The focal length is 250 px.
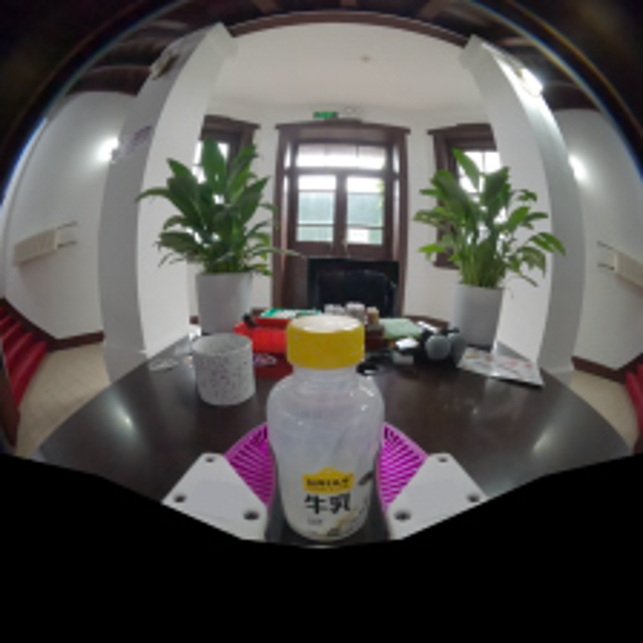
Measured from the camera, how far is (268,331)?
506 mm

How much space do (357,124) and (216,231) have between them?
11.381 feet

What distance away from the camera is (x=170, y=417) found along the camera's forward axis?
0.275 meters

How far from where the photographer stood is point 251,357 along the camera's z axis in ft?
1.159

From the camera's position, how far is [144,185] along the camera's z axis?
866 mm

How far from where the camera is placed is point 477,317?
56.9 cm

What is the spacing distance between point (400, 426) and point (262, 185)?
0.596 m

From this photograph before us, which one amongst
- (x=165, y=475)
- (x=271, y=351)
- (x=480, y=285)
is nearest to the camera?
(x=165, y=475)

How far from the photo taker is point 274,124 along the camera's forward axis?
2840 millimetres

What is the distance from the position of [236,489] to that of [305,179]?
3995mm

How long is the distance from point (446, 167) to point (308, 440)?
385.6cm

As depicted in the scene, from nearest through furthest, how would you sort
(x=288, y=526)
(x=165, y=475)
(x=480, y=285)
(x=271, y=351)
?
(x=288, y=526) → (x=165, y=475) → (x=271, y=351) → (x=480, y=285)

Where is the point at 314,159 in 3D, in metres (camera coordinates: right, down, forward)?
(-0.122, -2.474, 3.285)

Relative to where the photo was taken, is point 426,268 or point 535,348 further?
point 426,268

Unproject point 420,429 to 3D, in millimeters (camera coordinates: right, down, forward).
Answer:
(125, 138, 281)

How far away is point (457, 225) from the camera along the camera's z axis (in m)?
0.591

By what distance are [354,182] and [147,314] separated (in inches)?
131.60

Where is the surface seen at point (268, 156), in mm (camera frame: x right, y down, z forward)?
(-781, -2379, 3017)

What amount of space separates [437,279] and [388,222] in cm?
109.7

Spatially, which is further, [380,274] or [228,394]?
[380,274]

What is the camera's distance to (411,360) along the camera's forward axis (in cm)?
48.7

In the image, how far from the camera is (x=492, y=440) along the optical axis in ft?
0.769

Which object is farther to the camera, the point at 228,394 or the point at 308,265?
the point at 308,265
